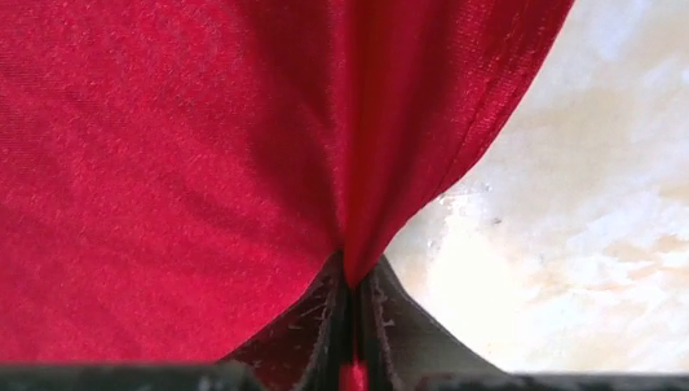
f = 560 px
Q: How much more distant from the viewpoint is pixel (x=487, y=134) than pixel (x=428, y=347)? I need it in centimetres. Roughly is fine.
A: 4
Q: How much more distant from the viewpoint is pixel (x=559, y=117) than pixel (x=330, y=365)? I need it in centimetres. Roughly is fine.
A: 4
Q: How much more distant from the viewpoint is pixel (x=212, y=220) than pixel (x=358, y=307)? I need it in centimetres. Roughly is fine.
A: 2
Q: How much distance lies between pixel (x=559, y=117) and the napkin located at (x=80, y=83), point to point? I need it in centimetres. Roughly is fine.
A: 10
